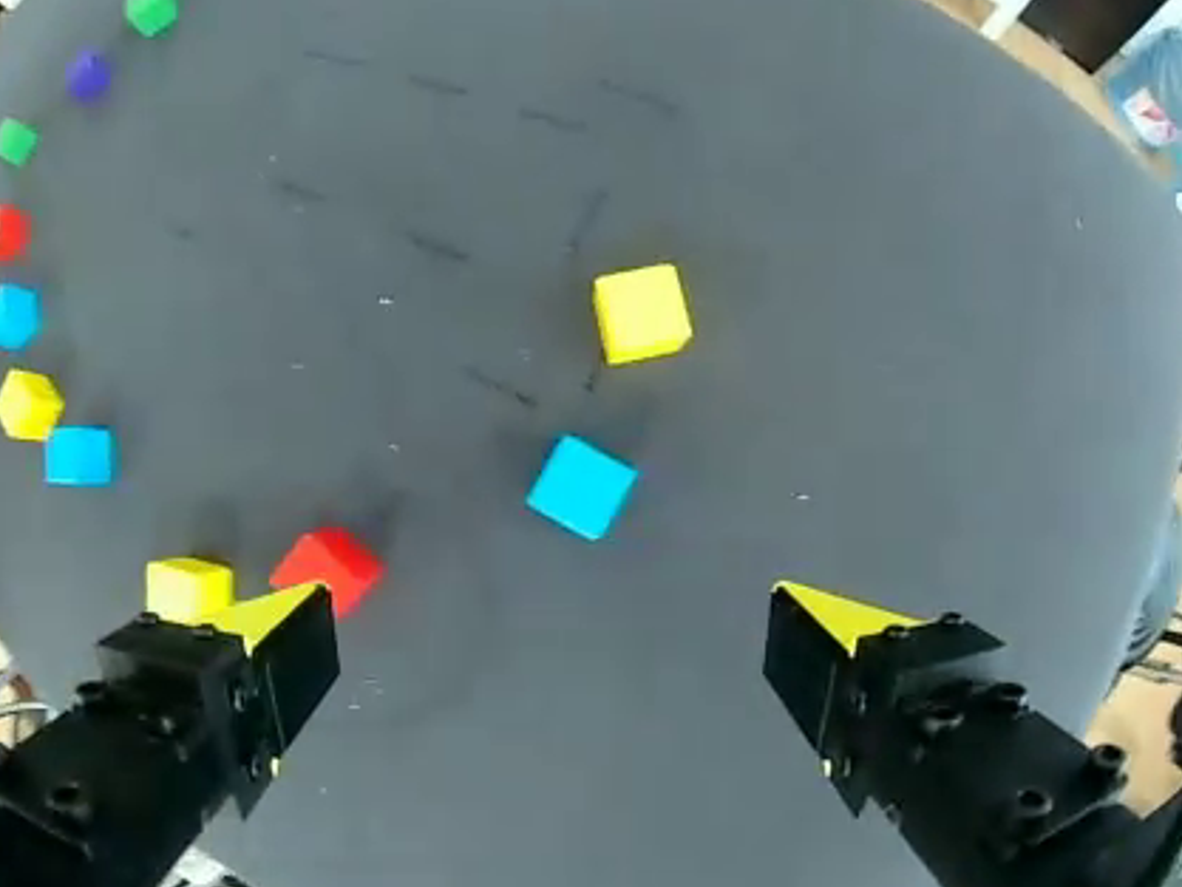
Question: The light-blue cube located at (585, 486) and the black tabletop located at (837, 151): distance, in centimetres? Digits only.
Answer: 21.1

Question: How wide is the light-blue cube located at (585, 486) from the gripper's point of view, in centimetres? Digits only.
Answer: 3.4

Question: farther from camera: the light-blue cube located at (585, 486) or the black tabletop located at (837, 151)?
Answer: black tabletop

